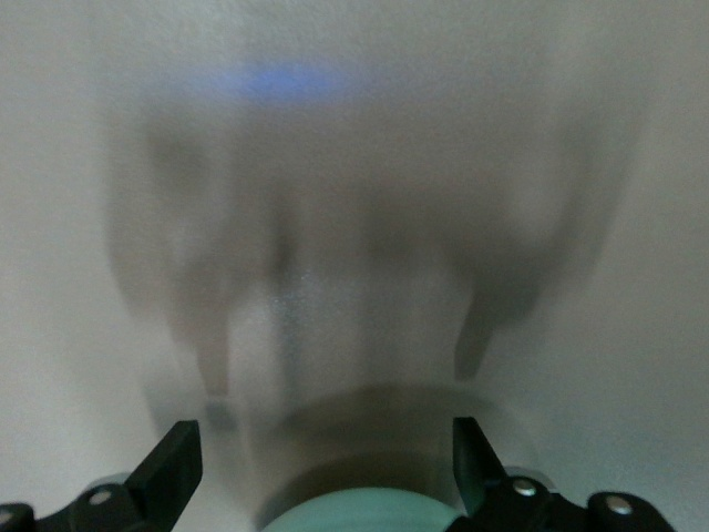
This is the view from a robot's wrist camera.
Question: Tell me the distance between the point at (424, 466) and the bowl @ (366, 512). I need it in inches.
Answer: roughly 1.4 in

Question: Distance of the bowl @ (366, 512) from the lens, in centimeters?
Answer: roughly 16.4 cm

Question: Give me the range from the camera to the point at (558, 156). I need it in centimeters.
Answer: roughly 12.8 cm

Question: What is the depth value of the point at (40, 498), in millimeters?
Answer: roughly 186 mm

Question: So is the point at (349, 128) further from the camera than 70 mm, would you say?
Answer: yes

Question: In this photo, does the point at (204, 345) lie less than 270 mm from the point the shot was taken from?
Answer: yes

